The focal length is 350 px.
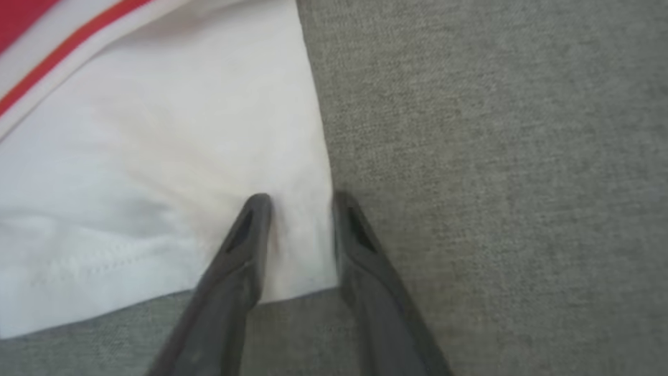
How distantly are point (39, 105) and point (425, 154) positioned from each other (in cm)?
10.9

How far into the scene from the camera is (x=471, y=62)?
3.74 inches

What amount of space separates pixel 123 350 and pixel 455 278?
0.09 metres

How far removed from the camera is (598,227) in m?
0.09

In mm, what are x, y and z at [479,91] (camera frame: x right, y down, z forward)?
(39, -26, 95)

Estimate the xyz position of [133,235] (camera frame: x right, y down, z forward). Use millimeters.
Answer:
(-54, 13, 93)

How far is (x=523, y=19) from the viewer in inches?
3.71

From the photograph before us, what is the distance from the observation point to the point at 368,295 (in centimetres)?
6.9

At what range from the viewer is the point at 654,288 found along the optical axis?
0.283 ft

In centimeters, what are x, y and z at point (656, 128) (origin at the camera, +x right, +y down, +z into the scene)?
(8.1, -1.5, 9.0)

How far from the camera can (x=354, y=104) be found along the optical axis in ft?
0.32

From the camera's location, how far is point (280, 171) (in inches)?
3.72

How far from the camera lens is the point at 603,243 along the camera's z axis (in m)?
0.09

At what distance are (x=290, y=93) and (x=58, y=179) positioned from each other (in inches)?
2.56

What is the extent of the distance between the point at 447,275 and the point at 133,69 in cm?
10.3

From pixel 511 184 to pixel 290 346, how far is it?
7.1 centimetres

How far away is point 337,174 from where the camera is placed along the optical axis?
3.79 inches

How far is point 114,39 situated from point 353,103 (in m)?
0.07
